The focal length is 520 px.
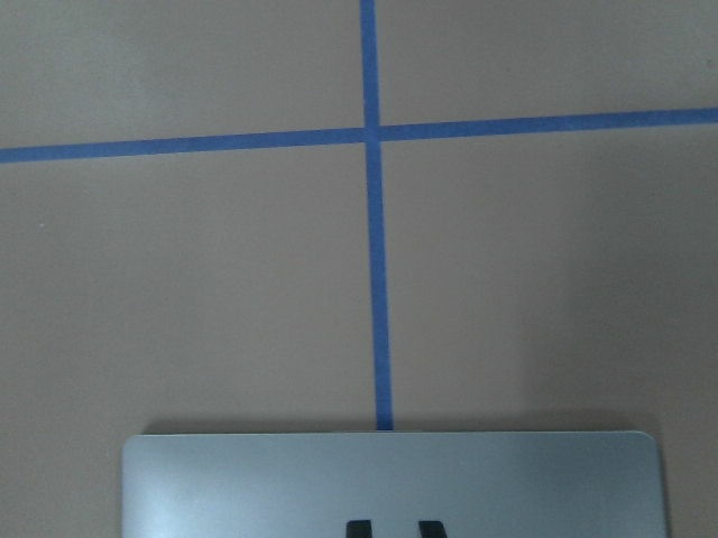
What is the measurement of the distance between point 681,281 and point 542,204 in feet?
0.298

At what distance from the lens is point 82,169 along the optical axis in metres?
0.347

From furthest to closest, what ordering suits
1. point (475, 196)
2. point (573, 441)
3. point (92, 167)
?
point (92, 167) > point (475, 196) > point (573, 441)

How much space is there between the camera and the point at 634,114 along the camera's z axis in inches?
12.35

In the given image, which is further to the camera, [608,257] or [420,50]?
[420,50]

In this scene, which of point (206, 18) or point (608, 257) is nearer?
point (608, 257)

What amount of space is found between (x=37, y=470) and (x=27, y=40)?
29.0 centimetres

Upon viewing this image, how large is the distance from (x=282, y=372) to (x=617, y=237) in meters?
0.218

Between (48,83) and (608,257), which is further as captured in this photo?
(48,83)

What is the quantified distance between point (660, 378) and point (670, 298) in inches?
1.83

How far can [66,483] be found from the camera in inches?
12.90

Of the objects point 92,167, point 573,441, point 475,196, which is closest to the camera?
point 573,441

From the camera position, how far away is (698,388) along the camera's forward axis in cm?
29.6

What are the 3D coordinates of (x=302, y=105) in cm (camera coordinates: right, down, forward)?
(-3.6, -10.7, 33.5)

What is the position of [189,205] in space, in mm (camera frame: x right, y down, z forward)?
(-110, -43, 338)

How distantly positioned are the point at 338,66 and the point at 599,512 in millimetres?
307

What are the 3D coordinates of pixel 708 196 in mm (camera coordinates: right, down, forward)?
(206, -44, 305)

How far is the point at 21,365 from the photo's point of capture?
33.8 centimetres

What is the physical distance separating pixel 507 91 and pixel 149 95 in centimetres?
23.3

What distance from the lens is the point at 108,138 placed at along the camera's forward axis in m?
0.347

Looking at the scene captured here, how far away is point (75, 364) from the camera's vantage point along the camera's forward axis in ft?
1.099

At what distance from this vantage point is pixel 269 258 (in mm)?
329

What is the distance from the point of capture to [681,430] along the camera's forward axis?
29.5 cm
